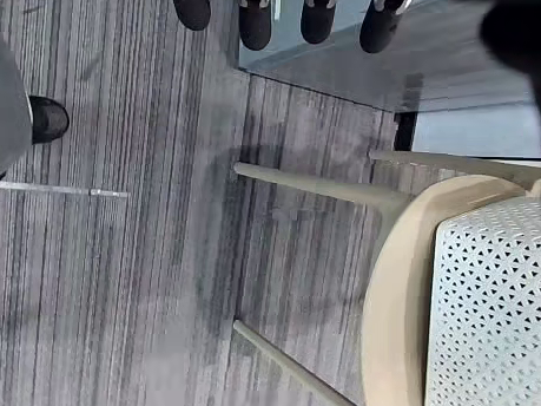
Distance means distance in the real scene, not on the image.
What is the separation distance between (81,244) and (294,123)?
0.51 metres

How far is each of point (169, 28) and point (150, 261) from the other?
1.438 feet

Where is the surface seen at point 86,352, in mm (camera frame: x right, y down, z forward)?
(-330, 266, 645)

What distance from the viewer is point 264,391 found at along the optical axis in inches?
33.00

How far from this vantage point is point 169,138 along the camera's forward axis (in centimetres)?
67.0

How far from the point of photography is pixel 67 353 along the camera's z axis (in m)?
0.63

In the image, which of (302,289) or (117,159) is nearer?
(117,159)

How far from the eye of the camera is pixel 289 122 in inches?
32.51

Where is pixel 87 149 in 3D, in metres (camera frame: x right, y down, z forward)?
(-0.308, -0.091, 0.597)

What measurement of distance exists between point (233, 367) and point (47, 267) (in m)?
0.43

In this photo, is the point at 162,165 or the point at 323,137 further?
the point at 323,137

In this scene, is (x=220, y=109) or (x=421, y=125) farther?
(x=421, y=125)

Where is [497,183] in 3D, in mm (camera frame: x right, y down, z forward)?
(301, -26, 473)

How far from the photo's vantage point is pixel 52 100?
0.56 metres

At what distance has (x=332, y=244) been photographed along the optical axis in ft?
3.07

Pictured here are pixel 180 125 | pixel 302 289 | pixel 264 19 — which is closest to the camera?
pixel 264 19

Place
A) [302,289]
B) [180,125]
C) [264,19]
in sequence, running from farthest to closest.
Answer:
[302,289] > [180,125] > [264,19]

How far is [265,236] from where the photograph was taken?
2.657 ft

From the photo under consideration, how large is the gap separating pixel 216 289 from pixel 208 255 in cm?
7.7

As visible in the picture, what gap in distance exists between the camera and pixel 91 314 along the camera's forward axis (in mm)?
640

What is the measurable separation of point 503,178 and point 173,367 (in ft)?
2.22

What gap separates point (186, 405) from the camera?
0.75 meters

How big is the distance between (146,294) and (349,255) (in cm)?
53.6
